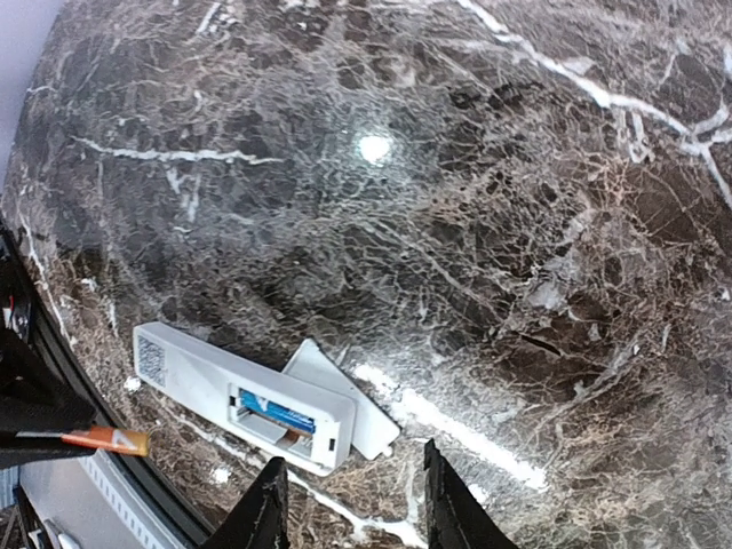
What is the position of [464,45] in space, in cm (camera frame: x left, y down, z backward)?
(-4.8, -10.1, -14.6)

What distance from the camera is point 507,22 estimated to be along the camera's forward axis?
0.137 meters

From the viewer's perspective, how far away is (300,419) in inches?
6.50

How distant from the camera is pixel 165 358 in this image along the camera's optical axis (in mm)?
201

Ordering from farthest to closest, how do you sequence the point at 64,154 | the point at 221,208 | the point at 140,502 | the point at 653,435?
the point at 64,154, the point at 140,502, the point at 221,208, the point at 653,435

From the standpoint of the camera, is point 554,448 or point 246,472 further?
point 246,472

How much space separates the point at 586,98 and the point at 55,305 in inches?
17.88

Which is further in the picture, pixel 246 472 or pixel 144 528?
pixel 144 528

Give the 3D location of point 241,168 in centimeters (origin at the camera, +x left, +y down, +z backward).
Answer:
(6.1, -5.7, -20.0)

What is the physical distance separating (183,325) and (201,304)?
0.91 inches

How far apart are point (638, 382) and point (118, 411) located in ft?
1.141

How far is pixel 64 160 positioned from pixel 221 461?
0.324 m

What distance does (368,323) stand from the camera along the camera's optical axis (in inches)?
6.73

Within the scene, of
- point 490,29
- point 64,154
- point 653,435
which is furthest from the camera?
point 64,154

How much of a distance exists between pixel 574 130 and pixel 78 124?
0.400 m

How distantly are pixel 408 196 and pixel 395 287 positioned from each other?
39 millimetres

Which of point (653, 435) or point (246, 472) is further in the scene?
point (246, 472)

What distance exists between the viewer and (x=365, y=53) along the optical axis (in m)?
0.167

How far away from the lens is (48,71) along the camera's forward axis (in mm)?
351

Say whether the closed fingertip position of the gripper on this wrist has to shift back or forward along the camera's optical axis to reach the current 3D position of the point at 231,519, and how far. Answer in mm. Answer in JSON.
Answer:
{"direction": "back", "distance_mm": 31}

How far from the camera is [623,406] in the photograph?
124mm

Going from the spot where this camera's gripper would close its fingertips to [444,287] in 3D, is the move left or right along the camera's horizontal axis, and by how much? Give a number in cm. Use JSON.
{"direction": "right", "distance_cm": 3.6}

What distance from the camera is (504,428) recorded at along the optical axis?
0.146 m

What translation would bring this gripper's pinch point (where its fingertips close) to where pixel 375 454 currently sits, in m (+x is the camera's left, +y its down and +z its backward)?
(-0.009, 0.031, -0.076)

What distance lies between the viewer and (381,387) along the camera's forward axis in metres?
0.169

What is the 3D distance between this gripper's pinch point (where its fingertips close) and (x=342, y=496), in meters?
0.107

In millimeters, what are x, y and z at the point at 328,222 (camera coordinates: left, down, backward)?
(12, -24, -178)
